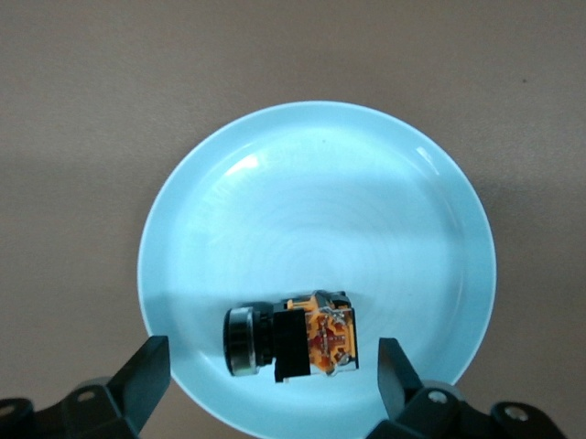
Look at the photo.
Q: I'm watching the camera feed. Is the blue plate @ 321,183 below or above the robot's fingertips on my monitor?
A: The blue plate @ 321,183 appears above the robot's fingertips in the photo.
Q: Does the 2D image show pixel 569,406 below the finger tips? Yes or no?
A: Yes.
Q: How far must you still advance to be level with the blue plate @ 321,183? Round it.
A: It's 3 centimeters.
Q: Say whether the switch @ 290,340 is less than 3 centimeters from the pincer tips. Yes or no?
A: yes
